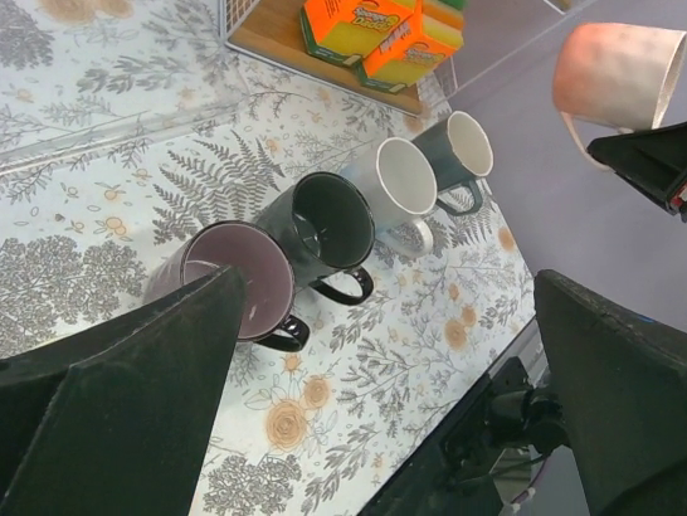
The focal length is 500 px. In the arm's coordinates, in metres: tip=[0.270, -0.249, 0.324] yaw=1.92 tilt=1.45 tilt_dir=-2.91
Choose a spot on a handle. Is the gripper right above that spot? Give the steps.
Handle: pixel (297, 330)
Where the gripper would land: (92, 401)
Gap right in the picture ~ 0.111 m
Gap up in the picture ~ 0.059 m
Picture right, in the arm's axes = (cos(yaw), sin(yaw)) = (cos(1.92), sin(1.92)) = (-0.342, 0.940)
Picture up, in the arm's axes = (-sin(yaw), cos(yaw)) = (-0.940, -0.342)
Move = gap right * picture right + gap up * picture up = 0.111 * (-0.342, 0.940) + 0.059 * (-0.940, -0.342) = (-0.093, 0.084) m
Goal = tip + move = (0.270, -0.249) + (-0.093, 0.084) = (0.177, -0.165) m
Length of the move = sqrt((-0.093)**2 + 0.084**2) = 0.125 m
Lined up (within 0.02 m)? 0.125 >= 0.02, so no
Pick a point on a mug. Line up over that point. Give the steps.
Mug: pixel (617, 74)
Where the gripper would land: (92, 401)
Gap right in the picture ~ 0.231 m
Gap up in the picture ~ 0.240 m
Picture right, in the arm's axes = (cos(yaw), sin(yaw)) = (cos(1.92), sin(1.92)) = (-0.342, 0.940)
Picture up, in the arm's axes = (-sin(yaw), cos(yaw)) = (-0.940, -0.342)
Move = gap right * picture right + gap up * picture up = 0.231 * (-0.342, 0.940) + 0.240 * (-0.940, -0.342) = (-0.305, 0.135) m
Goal = tip + move = (0.270, -0.249) + (-0.305, 0.135) = (-0.035, -0.114) m
Length of the move = sqrt((-0.305)**2 + 0.135**2) = 0.334 m
Lined up already (within 0.02 m)? 0.334 >= 0.02, so no
